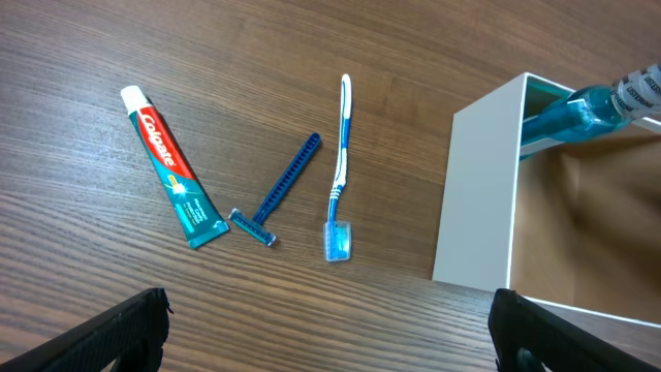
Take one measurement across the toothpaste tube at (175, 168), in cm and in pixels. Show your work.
Real size: about 14.4 cm
Edge pixels: (134, 86), (210, 239)
Size in the image = sqrt((210 - 134)^2 + (239 - 86)^2) = 171 px
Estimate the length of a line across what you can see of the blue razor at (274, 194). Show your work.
Real size: about 11.1 cm
Edge pixels: (248, 232), (318, 134)
Size in the image = sqrt((318 - 248)^2 + (232 - 134)^2) = 120 px
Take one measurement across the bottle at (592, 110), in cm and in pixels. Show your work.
Real size: about 3.7 cm
Edge pixels: (585, 88), (600, 134)
Size in the image = sqrt((600 - 585)^2 + (134 - 88)^2) = 48 px
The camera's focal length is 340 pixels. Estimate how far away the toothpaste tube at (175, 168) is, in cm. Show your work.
Depth = focal length * real size / size in the image = 340 * 14.4 / 171 = 28.6 cm
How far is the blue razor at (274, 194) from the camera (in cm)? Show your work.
Depth = focal length * real size / size in the image = 340 * 11.1 / 120 = 31.4 cm
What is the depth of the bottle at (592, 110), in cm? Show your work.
Depth = focal length * real size / size in the image = 340 * 3.7 / 48 = 26.2 cm
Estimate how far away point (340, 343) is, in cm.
30.4
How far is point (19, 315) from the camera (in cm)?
24.9
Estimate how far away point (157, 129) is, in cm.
28.0
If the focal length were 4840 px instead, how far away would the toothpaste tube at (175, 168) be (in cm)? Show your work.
Depth = focal length * real size / size in the image = 4840 * 14.4 / 171 = 407.6 cm
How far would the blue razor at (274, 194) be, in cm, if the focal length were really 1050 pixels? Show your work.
Depth = focal length * real size / size in the image = 1050 * 11.1 / 120 = 97.1 cm
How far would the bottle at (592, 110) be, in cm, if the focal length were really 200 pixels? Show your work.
Depth = focal length * real size / size in the image = 200 * 3.7 / 48 = 15.4 cm
